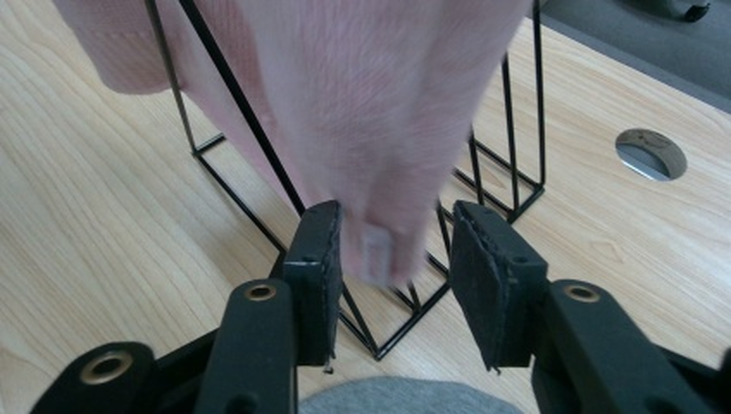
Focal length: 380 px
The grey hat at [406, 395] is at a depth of 18.6 cm.
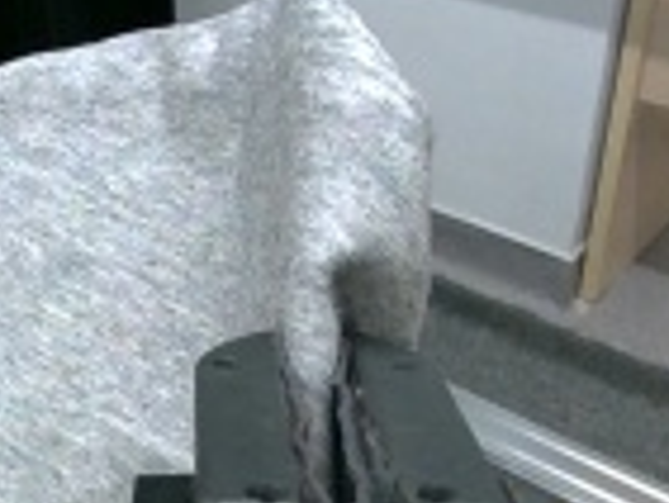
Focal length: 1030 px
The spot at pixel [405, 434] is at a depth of 9.0 cm.
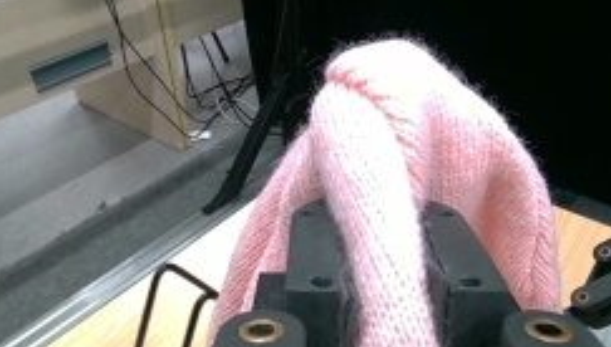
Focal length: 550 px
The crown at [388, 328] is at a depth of 8.1 cm.
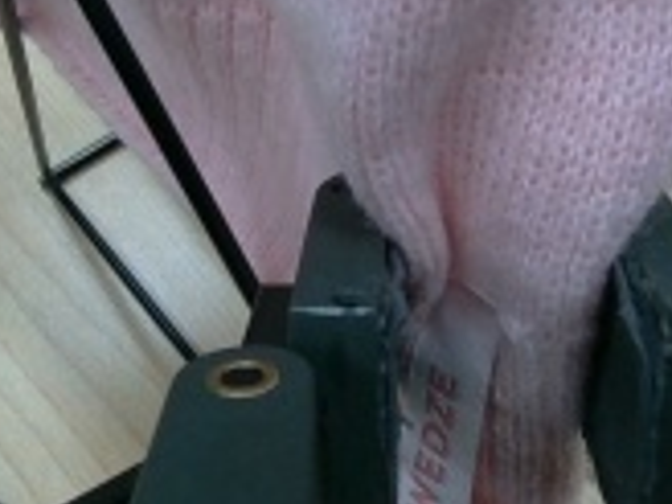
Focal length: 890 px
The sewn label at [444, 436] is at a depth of 10.2 cm.
